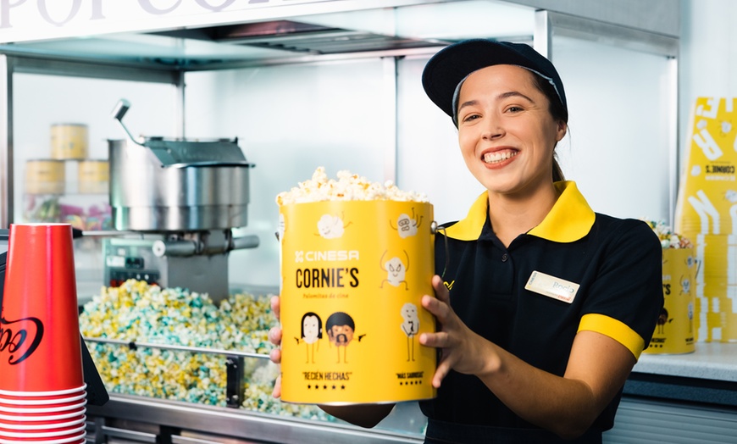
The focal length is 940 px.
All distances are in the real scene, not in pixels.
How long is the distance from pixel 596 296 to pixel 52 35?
65.6 inches

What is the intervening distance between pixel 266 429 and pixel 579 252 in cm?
108

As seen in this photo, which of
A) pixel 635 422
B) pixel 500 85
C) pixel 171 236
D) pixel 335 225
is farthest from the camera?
pixel 171 236

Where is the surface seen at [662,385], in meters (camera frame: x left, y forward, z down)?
(-0.63, 2.00, 0.35)

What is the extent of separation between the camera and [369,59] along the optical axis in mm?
2975

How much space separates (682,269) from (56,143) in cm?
202

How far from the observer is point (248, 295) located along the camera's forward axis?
2990 mm

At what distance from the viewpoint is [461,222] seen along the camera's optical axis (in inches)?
55.2

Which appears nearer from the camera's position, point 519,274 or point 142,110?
point 519,274

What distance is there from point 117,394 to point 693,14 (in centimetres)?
188

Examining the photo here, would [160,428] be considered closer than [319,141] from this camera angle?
Yes

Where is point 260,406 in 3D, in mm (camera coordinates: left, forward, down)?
(249, 2164, 425)

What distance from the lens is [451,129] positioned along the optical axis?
2887mm

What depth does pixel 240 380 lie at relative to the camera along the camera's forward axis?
7.11 ft

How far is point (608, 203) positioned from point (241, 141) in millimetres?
1511

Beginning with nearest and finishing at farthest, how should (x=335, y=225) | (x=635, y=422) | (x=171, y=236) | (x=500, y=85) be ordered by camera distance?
(x=335, y=225) → (x=500, y=85) → (x=635, y=422) → (x=171, y=236)

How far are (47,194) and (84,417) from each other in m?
2.07

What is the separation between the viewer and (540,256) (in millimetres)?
1284

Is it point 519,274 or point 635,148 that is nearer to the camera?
point 519,274

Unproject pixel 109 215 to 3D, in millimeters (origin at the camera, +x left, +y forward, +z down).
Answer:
(865, 3131, -21)

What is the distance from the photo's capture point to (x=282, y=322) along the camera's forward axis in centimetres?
96

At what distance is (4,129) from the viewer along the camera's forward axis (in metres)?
2.82

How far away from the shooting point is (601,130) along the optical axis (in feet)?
7.31
